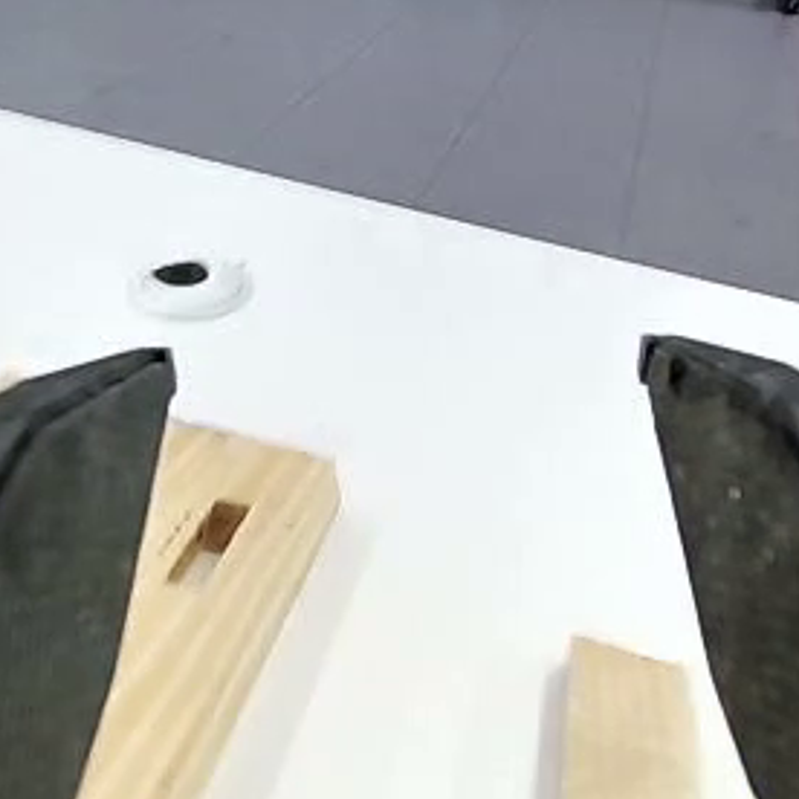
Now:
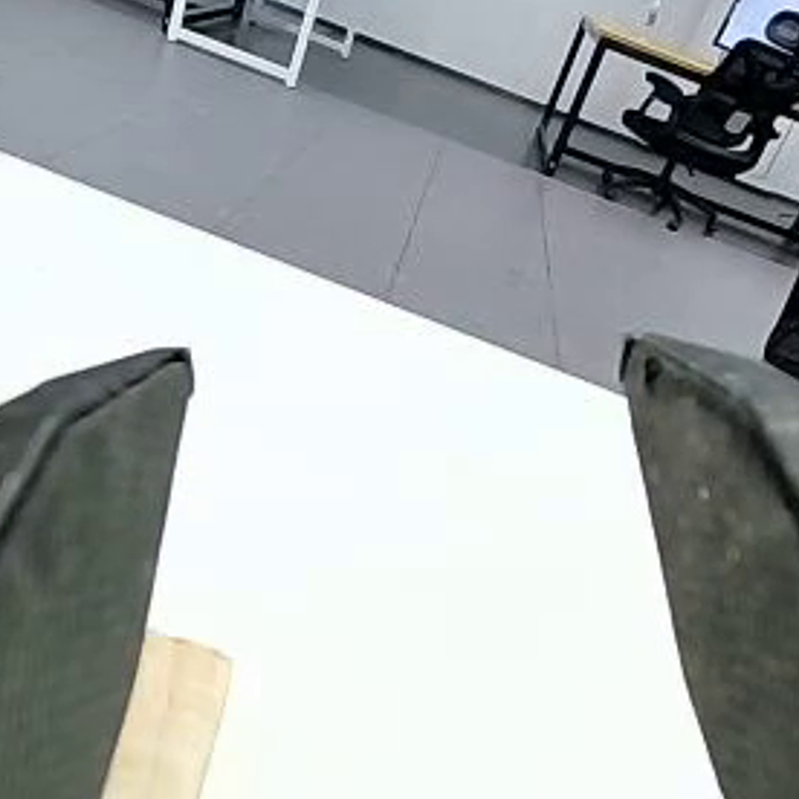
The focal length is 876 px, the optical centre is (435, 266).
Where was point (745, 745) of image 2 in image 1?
on the gripper
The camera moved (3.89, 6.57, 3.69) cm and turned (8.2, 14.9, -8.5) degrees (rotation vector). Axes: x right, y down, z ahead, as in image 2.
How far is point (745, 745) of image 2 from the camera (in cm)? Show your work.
Same point in image 1: it moves with the camera, so can't triangulate
Estimated depth ≈ 7.1 cm
